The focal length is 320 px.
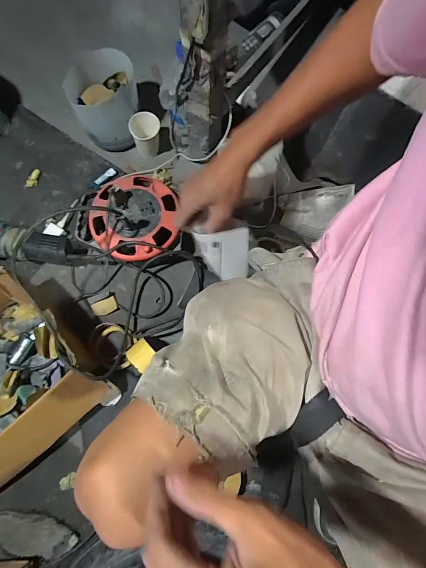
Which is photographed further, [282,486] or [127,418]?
[282,486]

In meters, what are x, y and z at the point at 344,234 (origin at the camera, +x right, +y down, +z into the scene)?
(0.142, -0.052, 0.347)

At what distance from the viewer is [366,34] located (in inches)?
12.73

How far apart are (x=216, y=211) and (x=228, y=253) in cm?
7.9

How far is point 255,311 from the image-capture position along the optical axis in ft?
1.16

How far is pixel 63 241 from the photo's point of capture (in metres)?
0.70

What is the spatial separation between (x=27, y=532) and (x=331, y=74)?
2.995 feet

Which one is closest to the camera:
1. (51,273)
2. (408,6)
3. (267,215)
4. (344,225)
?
(408,6)

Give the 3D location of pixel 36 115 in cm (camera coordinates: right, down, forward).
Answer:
(-48.9, -46.2, 89.3)

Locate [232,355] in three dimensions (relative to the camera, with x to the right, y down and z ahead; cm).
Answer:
(2.1, 7.6, 32.6)

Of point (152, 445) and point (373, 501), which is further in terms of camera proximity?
point (373, 501)

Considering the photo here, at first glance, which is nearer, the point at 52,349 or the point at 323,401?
the point at 323,401

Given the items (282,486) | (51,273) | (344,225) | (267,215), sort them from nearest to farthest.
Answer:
(344,225) < (282,486) < (51,273) < (267,215)

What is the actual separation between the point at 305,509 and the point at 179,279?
22.37 inches

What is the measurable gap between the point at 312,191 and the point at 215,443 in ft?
2.30

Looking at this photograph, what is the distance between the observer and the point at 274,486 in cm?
61.7

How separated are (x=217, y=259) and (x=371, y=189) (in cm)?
23.9

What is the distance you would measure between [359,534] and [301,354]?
9.04 inches

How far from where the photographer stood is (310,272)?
368 mm

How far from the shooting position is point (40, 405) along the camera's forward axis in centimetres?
54.3

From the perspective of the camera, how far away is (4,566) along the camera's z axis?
21.98 inches

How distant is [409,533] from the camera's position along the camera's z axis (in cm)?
33.9

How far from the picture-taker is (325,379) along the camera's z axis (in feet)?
1.19
